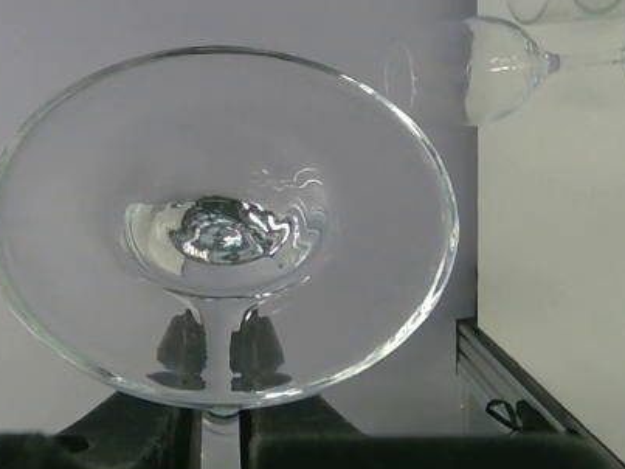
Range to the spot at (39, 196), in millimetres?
108

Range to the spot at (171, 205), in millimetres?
118

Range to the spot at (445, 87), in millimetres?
420

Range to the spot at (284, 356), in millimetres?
95

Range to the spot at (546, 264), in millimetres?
667

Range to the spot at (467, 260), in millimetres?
895

